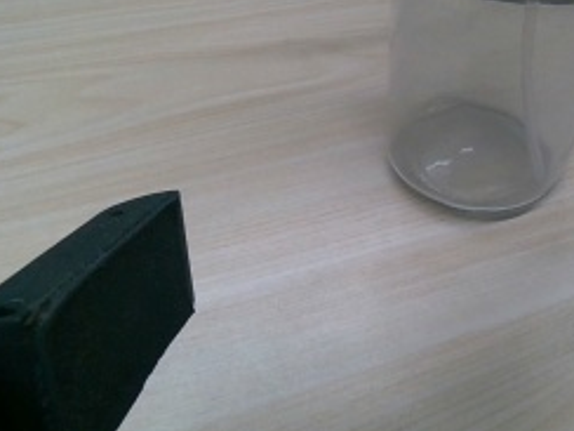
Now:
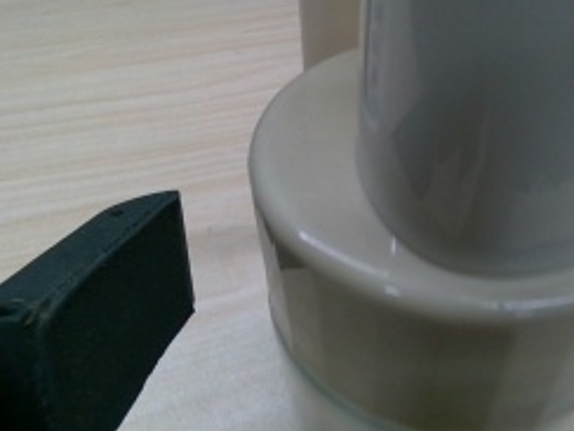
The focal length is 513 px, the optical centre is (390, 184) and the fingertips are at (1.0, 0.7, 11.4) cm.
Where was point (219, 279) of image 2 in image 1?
[300, 70]
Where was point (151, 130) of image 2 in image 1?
out of view
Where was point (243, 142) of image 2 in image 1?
out of view
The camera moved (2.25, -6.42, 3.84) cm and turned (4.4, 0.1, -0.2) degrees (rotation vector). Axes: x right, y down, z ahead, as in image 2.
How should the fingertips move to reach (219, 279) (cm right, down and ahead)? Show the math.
Same point in image 1: (300, 70)
Lens distortion: small
Without the rotation = (300, 70) rotated by (-4.4, -0.1, 0.2) degrees = (301, 110)
Disparity in y = 110 - 279 = -169 px
Pixels from centre = 110 - 184 = -74 px
Depth = (focal length * move down - pixels from centre * move ahead) / disparity = (513 * (-6.42) - (-74) * 3.84) / (-169) = (-3293.46 - (-284.16)) / (-169) = -3009.3 / (-169) = 17.8 cm
Right of the camera = (x - centre x) * depth / focal length = (219 - 390) * 17.8 / 513 = -5.9 cm
Down from the camera = (y - centre y) * depth / focal length = (279 - 184) * 17.8 / 513 = 3.3 cm
Offset = (right, down, depth) - fingertips = (-5.9, 3.3, 17.8) - (1.0, 0.7, 11.4) = (-6.9, 2.6, 6.4) cm
Is that point where the fingertips would close? no
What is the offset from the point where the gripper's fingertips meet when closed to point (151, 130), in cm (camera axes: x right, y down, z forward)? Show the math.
Same point in image 1: out of view, so can't triangulate
Estimated depth ~ 23.8 cm
Right of the camera = (x - centre x) * depth / focal length = (151 - 390) * 23.8 / 513 = -11.1 cm
Down from the camera = (y - centre y) * depth / focal length = (130 - 184) * 23.8 / 513 = -2.5 cm
Offset = (right, down, depth) - fingertips = (-11.1, -2.5, 23.8) - (1.0, 0.7, 11.4) = (-12.1, -3.2, 12.4) cm
Is that point where the fingertips would close? no
